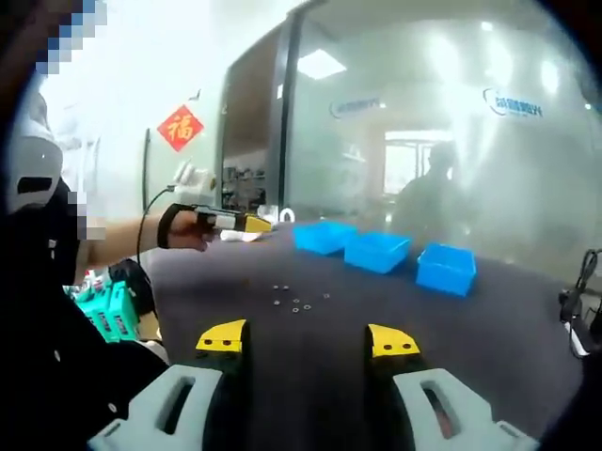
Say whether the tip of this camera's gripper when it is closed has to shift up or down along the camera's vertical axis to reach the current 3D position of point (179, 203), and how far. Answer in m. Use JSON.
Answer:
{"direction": "up", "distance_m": 0.101}

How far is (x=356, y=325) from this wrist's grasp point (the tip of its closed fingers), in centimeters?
13.2

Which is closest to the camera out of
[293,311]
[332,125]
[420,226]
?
[293,311]

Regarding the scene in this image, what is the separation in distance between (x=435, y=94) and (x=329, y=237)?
0.62m

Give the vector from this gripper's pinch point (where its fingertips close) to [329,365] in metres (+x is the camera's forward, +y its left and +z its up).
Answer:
(0.040, -0.007, -0.079)

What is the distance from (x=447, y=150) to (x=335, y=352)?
65.0 cm

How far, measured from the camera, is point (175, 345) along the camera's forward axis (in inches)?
6.32

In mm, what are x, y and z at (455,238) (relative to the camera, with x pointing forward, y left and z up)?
(526, -470, -23)

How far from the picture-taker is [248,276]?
1.194 feet

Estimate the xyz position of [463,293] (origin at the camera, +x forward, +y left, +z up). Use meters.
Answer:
(0.273, -0.277, -0.114)

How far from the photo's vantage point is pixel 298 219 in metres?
1.02

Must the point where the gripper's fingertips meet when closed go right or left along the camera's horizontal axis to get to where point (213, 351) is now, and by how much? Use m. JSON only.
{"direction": "left", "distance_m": 0.056}

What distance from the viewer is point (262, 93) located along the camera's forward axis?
117.2 centimetres

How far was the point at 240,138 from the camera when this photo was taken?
4.749 feet

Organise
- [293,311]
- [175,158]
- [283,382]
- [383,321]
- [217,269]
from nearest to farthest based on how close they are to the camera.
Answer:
[283,382]
[383,321]
[293,311]
[217,269]
[175,158]

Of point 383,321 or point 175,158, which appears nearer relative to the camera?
point 383,321

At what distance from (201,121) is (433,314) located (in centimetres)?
200.7

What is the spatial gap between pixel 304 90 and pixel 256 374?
1.12 m

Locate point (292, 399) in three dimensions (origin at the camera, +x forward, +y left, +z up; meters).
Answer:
(0.124, 0.016, -0.144)

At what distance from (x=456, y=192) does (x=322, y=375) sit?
0.63m

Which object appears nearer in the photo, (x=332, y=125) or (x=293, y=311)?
(x=293, y=311)

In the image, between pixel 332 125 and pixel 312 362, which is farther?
pixel 332 125

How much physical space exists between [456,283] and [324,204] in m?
0.68

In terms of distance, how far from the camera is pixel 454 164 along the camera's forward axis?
49.1 cm

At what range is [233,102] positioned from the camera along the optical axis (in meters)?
1.46

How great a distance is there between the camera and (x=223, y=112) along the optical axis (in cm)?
151.8

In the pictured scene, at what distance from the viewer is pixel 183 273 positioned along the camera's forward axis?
1.120 ft
